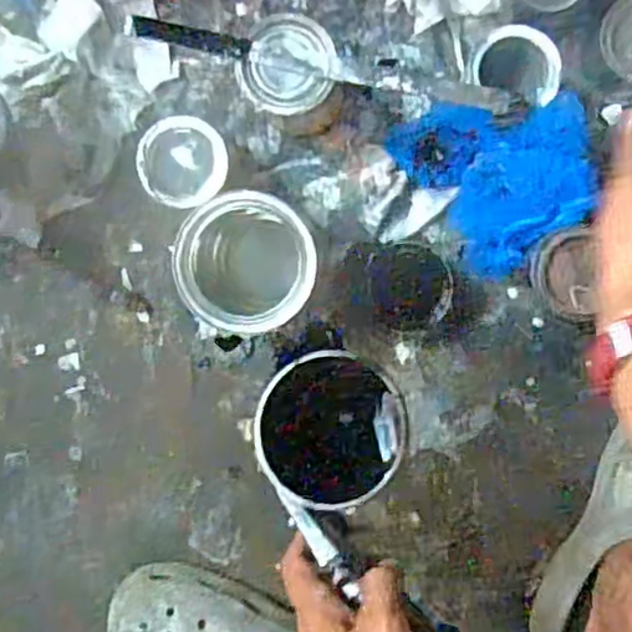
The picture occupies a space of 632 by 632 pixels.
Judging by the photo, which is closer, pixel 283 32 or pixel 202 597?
pixel 283 32

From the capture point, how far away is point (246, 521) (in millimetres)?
739

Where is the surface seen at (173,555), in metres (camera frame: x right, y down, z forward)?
(-0.128, 0.216, 0.731)

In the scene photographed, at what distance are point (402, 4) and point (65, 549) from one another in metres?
0.580

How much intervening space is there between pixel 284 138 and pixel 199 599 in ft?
1.342

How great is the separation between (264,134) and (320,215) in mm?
90

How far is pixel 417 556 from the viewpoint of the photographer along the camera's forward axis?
716mm

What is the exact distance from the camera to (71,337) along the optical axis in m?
0.728

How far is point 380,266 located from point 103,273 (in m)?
0.253

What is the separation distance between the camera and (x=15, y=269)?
0.723 meters

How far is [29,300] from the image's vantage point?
726mm

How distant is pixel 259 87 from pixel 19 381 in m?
0.368

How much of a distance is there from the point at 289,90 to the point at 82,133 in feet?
0.751

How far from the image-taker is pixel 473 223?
651 mm

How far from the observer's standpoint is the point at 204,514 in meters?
0.730

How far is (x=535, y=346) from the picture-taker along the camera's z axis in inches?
27.28

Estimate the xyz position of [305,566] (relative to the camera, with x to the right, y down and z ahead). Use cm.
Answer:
(-0.6, 15.4, 49.2)

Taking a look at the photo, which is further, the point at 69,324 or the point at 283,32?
the point at 69,324

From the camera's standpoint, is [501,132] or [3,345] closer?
[501,132]

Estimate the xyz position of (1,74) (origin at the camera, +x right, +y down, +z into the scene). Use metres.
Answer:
(-0.268, -0.207, 0.666)

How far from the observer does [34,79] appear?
65.7 centimetres
